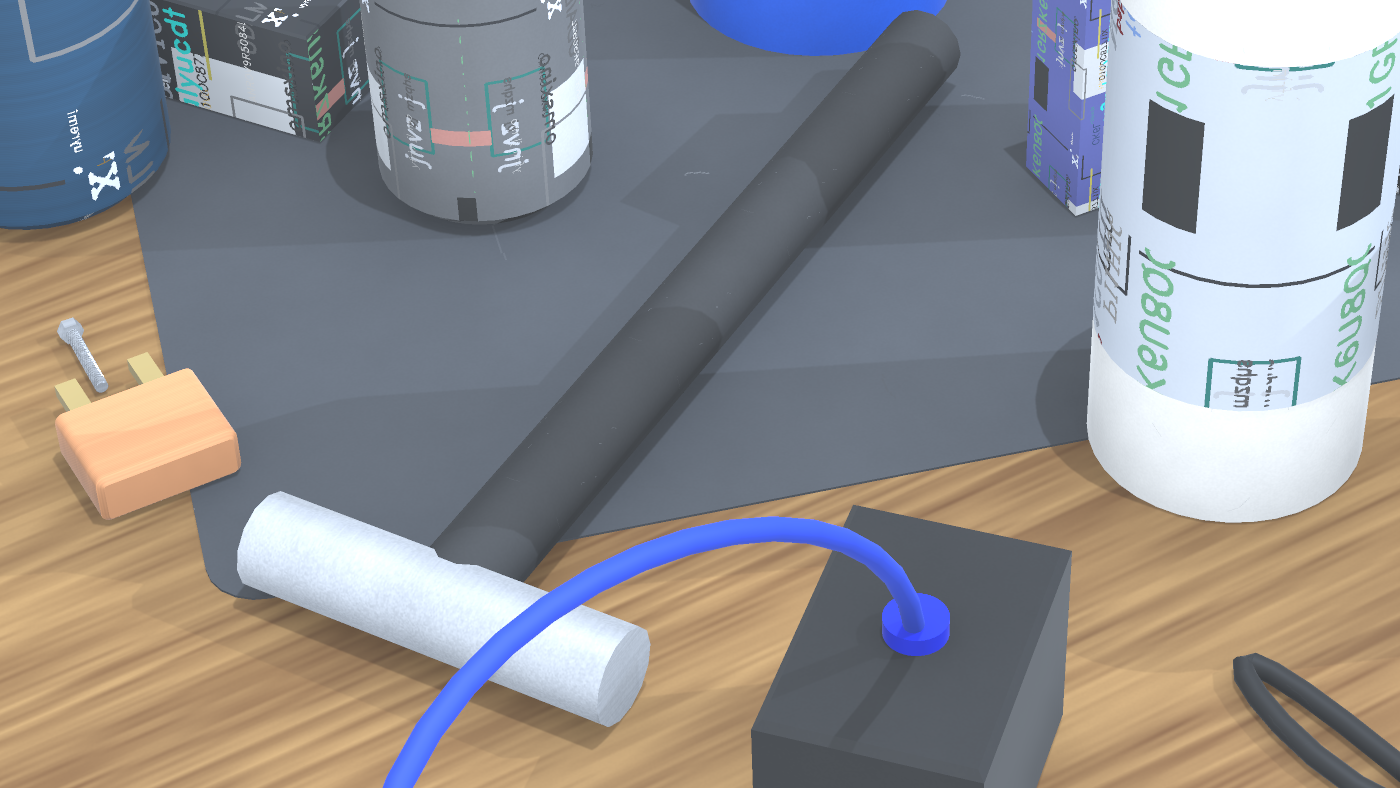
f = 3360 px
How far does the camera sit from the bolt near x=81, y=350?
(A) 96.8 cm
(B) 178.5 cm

(A)

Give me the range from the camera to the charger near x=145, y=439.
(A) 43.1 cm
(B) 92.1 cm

(B)

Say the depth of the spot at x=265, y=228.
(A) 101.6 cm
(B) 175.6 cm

(A)

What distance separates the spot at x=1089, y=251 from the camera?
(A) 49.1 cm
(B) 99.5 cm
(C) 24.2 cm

(B)

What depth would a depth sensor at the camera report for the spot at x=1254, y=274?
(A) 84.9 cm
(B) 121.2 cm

(A)

